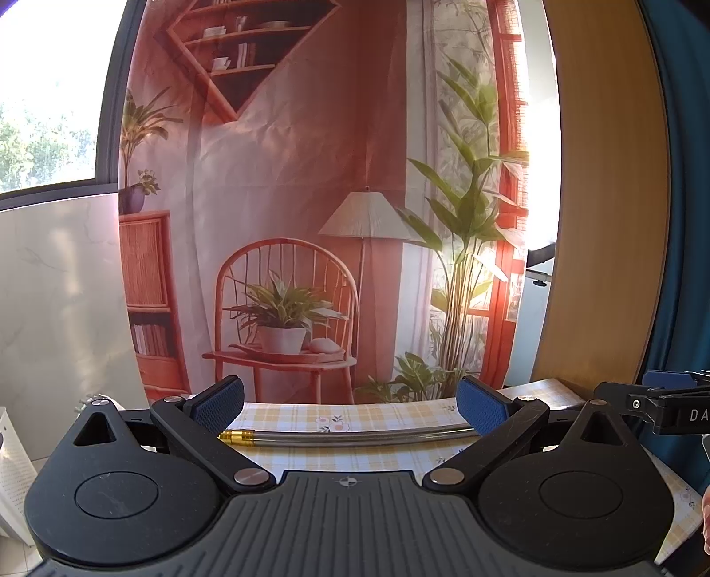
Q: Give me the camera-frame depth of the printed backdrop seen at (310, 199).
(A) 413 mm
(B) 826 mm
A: B
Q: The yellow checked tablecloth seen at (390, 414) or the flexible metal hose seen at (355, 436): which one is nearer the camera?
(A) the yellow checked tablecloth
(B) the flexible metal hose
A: B
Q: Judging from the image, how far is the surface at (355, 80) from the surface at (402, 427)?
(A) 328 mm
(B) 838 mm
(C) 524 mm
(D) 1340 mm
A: B
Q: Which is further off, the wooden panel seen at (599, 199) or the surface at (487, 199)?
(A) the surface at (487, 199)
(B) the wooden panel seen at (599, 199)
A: A
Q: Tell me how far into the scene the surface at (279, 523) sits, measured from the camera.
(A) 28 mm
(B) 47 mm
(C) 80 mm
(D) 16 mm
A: B
